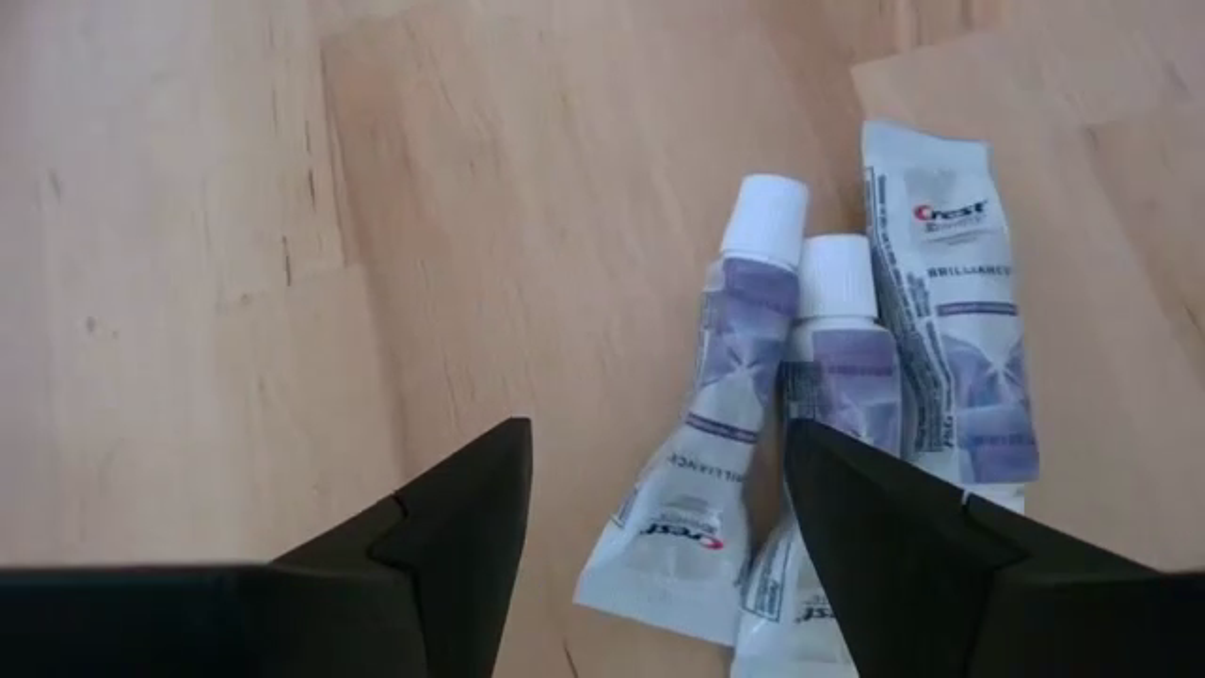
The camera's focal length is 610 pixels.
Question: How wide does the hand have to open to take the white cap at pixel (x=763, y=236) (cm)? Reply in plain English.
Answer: I'd put it at 1.5 cm.

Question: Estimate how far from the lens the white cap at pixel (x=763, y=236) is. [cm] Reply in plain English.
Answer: Roughly 12.9 cm.

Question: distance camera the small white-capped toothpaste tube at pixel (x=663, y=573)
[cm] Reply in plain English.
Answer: Maybe 13.2 cm.

